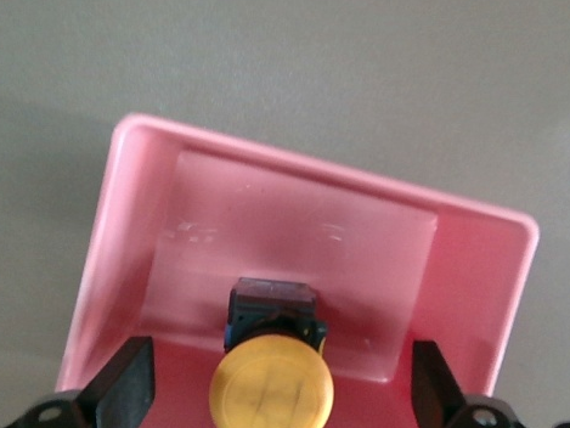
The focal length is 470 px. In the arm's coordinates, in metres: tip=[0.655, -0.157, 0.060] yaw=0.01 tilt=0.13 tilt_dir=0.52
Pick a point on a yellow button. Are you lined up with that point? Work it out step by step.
Yellow button: pixel (271, 394)
Going straight down, the gripper lands at: (286, 354)
Offset right in the picture ≈ -0.006 m
Offset up in the picture ≈ -0.004 m
Picture right, in the arm's axes = (cos(yaw), sin(yaw)) = (cos(0.01), sin(0.01)) = (1.000, 0.010)
Picture up, in the arm's axes = (-sin(yaw), cos(yaw)) = (-0.010, 1.000)
Move = offset right * picture right + offset up * picture up = -0.006 * (1.000, 0.010) + (-0.004) * (-0.010, 1.000) = (-0.006, -0.004) m
Target = tip + move = (0.655, -0.157) + (-0.006, -0.004) = (0.649, -0.161) m
Distance to move = sqrt((-0.006)^2 + (-0.004)^2) = 0.007 m
Lined up (within 0.02 m)? 0.007 < 0.02, so yes
